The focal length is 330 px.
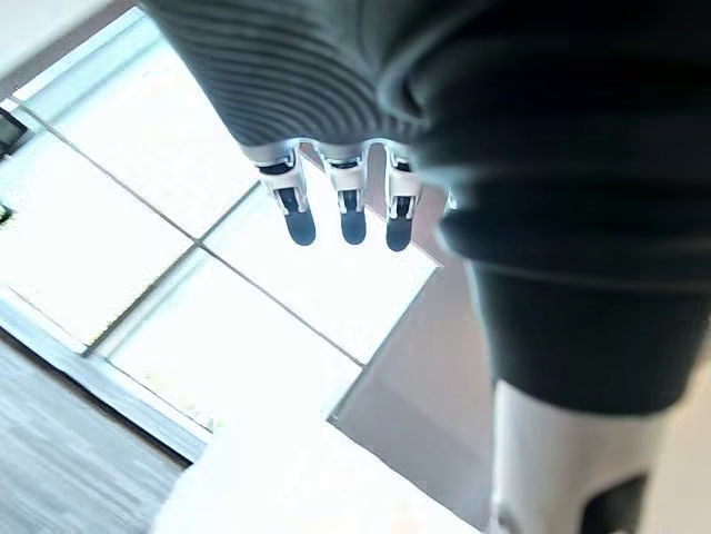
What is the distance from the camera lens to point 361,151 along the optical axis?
11.7 cm

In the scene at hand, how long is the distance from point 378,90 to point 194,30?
4.0 cm

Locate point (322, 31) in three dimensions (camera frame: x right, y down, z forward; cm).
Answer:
(-0.8, -4.7, 6.4)

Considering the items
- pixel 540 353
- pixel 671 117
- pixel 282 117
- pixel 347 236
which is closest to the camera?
pixel 671 117

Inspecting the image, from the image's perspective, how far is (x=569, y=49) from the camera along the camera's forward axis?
0.047 m

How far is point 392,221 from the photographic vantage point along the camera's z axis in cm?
17.0

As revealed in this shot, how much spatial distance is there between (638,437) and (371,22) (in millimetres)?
91

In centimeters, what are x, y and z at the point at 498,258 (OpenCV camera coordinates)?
(2.5, -0.4, 6.3)

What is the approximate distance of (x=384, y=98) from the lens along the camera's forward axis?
0.225ft

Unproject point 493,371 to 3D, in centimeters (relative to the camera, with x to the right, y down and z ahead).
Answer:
(3.0, 2.2, 7.9)

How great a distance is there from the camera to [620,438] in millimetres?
66

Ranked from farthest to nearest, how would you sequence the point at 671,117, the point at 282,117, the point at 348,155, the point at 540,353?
the point at 348,155 → the point at 282,117 → the point at 540,353 → the point at 671,117

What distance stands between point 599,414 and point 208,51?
0.363 ft

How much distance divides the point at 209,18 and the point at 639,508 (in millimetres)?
138

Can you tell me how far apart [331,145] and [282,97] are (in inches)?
0.74

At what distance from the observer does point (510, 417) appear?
0.077 m

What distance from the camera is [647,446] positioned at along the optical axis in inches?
2.62

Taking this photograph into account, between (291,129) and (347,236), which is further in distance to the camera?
(347,236)

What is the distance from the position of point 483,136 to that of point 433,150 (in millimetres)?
10

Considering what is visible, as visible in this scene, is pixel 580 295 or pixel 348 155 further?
pixel 348 155

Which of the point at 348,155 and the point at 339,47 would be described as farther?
the point at 348,155

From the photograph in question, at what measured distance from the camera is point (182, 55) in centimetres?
7.8

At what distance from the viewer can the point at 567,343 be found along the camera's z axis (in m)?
0.064
